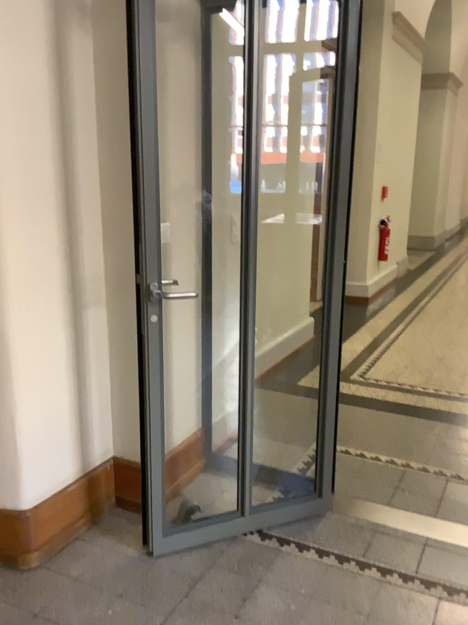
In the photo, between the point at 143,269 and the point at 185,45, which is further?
the point at 185,45

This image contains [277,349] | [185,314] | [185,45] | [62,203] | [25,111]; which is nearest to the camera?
[25,111]

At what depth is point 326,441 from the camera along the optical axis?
258cm

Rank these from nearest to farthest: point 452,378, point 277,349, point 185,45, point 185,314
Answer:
point 185,45
point 185,314
point 452,378
point 277,349

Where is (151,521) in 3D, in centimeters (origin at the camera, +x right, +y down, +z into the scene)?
(-32, 80, 231)

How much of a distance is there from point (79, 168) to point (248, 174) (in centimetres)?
64

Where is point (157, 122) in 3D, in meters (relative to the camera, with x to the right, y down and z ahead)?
(-0.26, -0.64, 2.06)

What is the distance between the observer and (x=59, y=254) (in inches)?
89.2

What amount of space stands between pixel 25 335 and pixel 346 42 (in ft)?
5.21

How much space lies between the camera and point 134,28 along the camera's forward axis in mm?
1971

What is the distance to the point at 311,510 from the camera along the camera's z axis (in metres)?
2.57

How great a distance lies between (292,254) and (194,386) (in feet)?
6.40

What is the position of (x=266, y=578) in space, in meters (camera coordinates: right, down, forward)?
(0.12, 0.97, 2.21)

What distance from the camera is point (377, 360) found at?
14.9 ft

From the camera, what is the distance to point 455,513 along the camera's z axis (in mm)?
2645

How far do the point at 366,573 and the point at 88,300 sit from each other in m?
1.48

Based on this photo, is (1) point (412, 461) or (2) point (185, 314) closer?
(2) point (185, 314)

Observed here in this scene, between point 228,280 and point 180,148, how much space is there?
0.62m

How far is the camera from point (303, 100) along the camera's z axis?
4.13m

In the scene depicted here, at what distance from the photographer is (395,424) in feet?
11.8

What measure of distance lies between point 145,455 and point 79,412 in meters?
0.40

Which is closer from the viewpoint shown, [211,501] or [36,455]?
[36,455]

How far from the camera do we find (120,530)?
248cm
